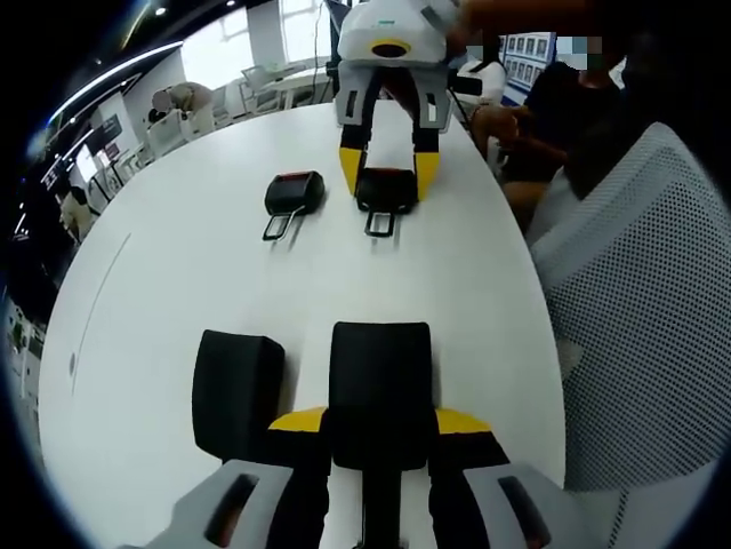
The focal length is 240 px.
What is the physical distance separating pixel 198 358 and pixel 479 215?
9.89 inches

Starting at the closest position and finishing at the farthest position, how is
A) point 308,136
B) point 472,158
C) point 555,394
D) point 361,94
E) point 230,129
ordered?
1. point 555,394
2. point 361,94
3. point 472,158
4. point 308,136
5. point 230,129

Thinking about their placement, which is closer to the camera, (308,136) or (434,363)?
(434,363)

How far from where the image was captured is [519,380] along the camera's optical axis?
0.435 feet

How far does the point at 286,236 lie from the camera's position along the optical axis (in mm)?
197

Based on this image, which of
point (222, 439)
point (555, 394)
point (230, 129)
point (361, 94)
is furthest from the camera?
point (230, 129)

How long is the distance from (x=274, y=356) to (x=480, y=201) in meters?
0.229

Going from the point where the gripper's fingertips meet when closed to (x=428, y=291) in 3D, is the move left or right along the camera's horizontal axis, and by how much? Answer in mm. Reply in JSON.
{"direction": "right", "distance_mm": 33}

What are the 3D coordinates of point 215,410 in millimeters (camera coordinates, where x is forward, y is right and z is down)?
(99, -88, 64)

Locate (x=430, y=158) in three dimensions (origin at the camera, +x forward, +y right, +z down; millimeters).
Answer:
(188, 46, -118)

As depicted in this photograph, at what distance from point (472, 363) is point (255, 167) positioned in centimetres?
34.4

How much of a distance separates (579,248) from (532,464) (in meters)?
0.169

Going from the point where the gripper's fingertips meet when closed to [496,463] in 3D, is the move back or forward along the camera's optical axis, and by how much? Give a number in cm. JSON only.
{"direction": "back", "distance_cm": 6.0}

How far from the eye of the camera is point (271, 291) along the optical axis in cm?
16.9

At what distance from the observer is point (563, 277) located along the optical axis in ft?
0.530

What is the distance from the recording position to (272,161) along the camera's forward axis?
278mm

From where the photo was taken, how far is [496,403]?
0.415ft

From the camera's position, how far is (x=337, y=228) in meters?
0.200

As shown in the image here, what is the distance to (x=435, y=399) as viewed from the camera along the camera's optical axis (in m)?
0.130

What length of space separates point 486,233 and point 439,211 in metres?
0.048

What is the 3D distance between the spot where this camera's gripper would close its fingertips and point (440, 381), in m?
0.040

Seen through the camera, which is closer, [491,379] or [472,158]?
[491,379]

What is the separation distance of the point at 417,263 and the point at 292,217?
0.381 ft

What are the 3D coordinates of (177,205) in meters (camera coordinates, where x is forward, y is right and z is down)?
(0.250, -0.294, -0.128)

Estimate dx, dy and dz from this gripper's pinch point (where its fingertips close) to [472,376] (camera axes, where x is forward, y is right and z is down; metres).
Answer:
(0.021, 0.055, -0.006)

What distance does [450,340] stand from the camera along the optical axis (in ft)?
0.489

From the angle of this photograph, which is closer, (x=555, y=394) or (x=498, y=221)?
(x=555, y=394)
